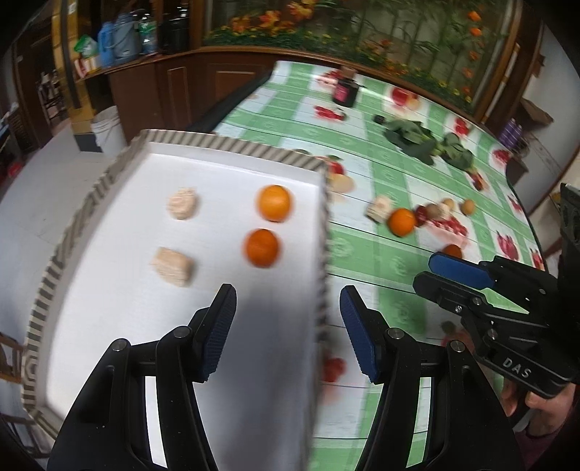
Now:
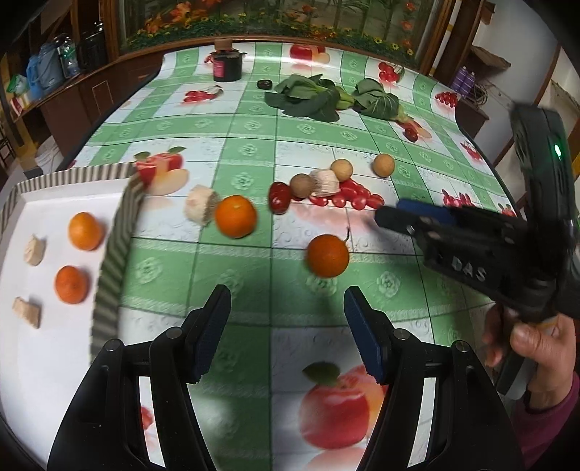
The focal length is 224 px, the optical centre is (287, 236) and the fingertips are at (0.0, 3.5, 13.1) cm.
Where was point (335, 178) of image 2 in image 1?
[449, 210]
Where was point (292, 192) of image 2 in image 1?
[426, 214]
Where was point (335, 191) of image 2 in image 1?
[447, 219]
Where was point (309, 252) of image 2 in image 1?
[446, 252]
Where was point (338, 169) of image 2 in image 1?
[448, 204]
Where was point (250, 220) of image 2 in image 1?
[411, 227]
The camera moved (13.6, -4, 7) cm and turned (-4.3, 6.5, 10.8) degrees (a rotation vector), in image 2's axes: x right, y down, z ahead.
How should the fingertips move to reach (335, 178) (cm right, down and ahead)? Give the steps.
In image 1: (449, 210)
Lens distortion: too large to triangulate
Estimated depth: about 19.2 cm
Right of the camera: about 4.3 cm
Down from the camera: about -5.3 cm
Offset = (right, down, depth) - fingertips = (4.3, -5.3, 19.2) - (0.0, 3.5, 13.1) = (4.3, -8.8, 6.1) cm
Would closing now pinch that exact spot? no
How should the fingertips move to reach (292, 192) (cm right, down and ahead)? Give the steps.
In image 1: (426, 214)
Lens distortion: too large to triangulate
Estimated depth: about 19.2 cm
Right of the camera = (x - centre x) * depth / focal length = (292 - 287) * 19.2 / 224 = 0.4 cm
Down from the camera = (y - centre y) * depth / focal length = (192 - 236) * 19.2 / 224 = -3.8 cm
Offset = (right, down, depth) - fingertips = (0.4, -3.8, 19.2) - (0.0, 3.5, 13.1) = (0.4, -7.3, 6.1) cm
Would closing now pinch that exact spot? no
